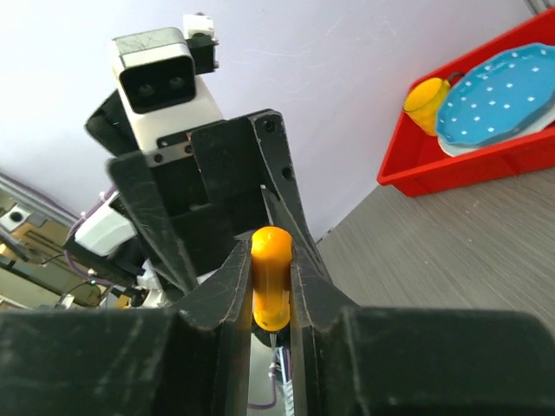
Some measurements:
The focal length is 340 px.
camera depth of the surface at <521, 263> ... 0.421m
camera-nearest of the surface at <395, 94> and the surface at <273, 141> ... The surface at <273, 141>
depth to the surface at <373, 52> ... 0.711m
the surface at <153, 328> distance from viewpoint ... 0.033m
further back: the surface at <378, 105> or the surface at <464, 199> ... The surface at <378, 105>
